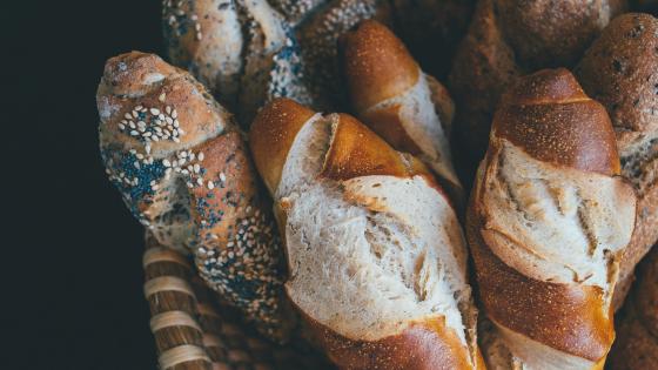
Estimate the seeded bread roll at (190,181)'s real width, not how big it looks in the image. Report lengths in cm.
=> 4.9 cm
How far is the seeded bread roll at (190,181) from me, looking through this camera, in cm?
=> 36.1 cm
